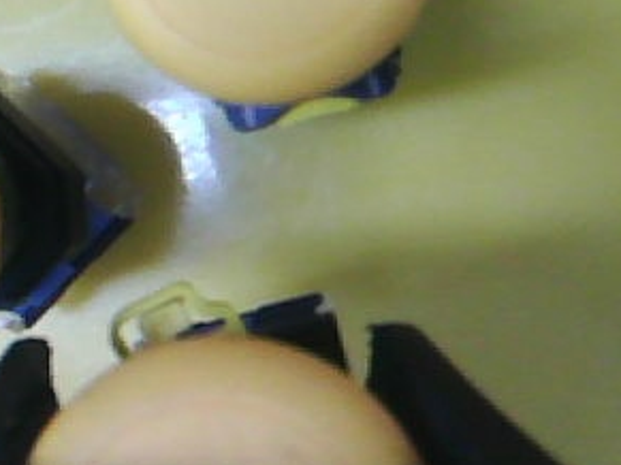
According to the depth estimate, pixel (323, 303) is sixteen centimetres from the camera.
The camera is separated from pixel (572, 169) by nineteen centimetres.
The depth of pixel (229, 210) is nineteen centimetres.
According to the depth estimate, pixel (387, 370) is eleven centimetres from the camera.
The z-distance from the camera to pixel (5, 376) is ten centimetres.
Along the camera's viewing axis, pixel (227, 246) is nineteen centimetres out.
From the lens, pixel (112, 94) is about nineteen centimetres away.
